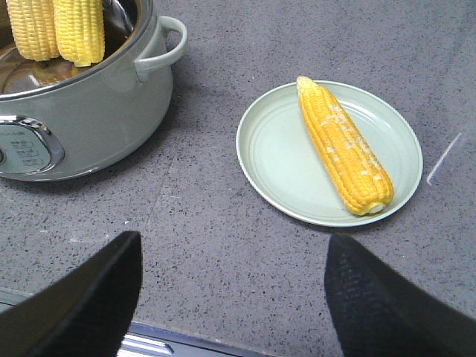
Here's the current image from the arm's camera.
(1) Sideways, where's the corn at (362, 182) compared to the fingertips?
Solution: right 11.7 cm
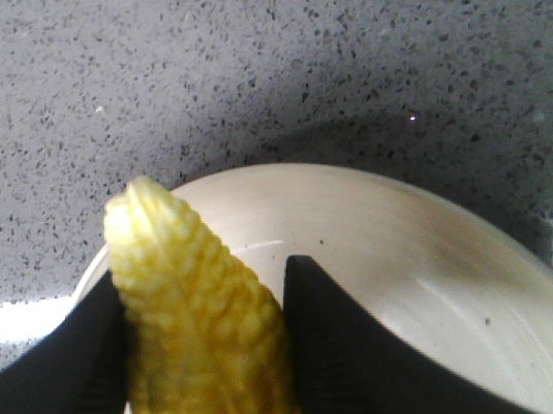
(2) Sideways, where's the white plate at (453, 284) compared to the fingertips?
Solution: right 7.4 cm
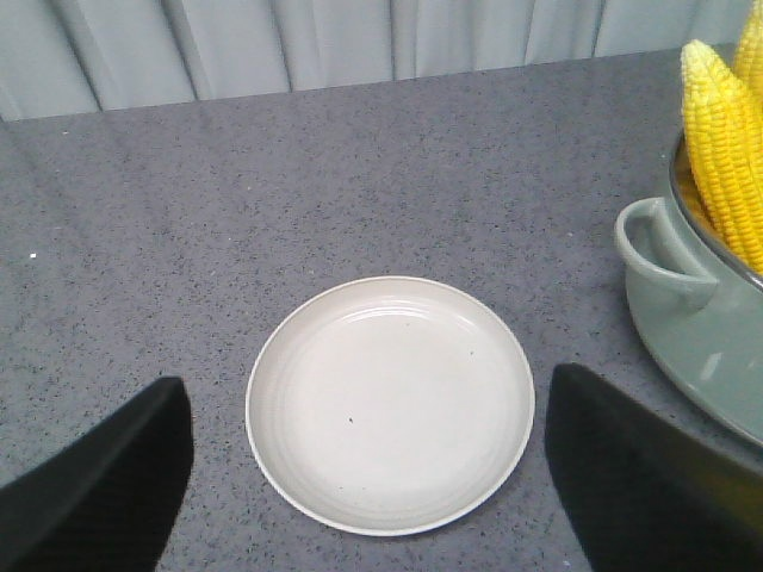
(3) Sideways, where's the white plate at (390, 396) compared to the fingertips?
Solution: right 1.9 cm
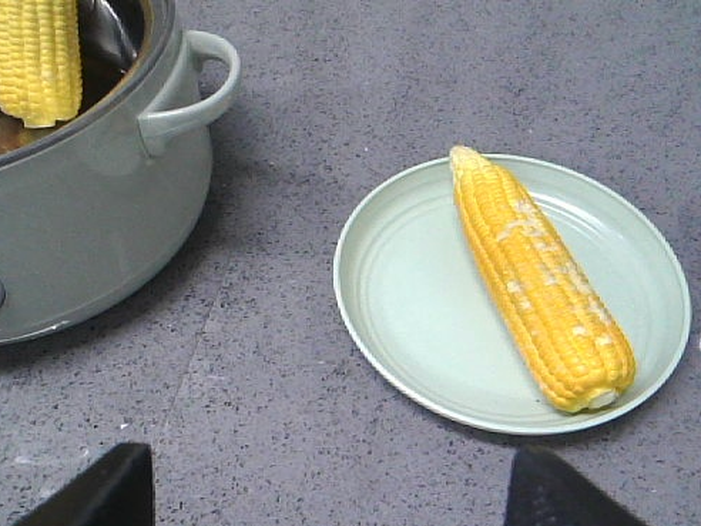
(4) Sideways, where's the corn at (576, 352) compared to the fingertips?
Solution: right 11.6 cm
